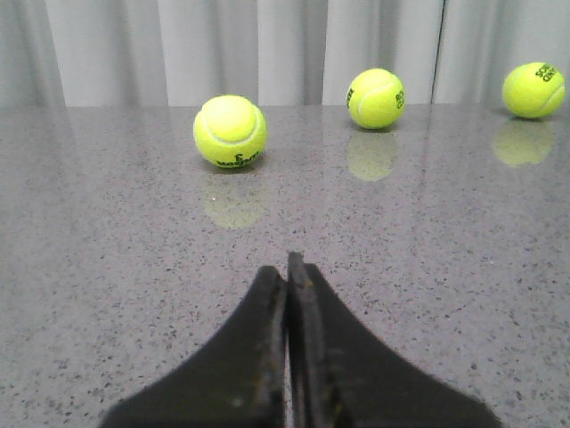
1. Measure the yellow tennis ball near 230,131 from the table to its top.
around 6.3 centimetres
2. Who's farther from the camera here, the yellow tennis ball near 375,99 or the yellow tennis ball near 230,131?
the yellow tennis ball near 375,99
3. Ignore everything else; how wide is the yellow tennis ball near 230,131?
around 6.5 centimetres
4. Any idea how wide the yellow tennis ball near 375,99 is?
around 6.3 centimetres
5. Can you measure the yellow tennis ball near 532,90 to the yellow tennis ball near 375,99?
around 18.8 centimetres
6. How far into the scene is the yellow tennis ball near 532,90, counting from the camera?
around 50.8 centimetres
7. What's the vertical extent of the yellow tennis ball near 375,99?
around 6.0 centimetres
